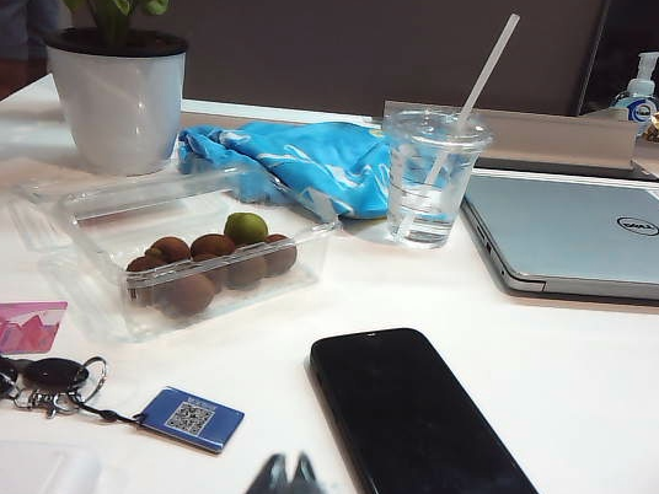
Which one is more in the foreground, the point at (128, 246) or the point at (439, 377)? point at (439, 377)
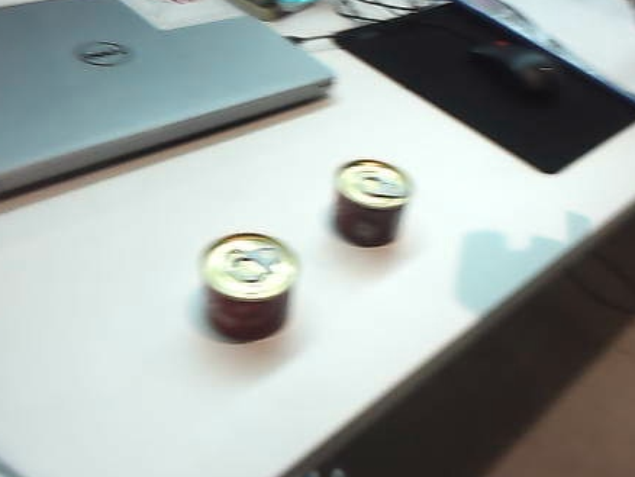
Which one is more in the foreground, the point at (574, 321) or the point at (319, 357)? point at (319, 357)
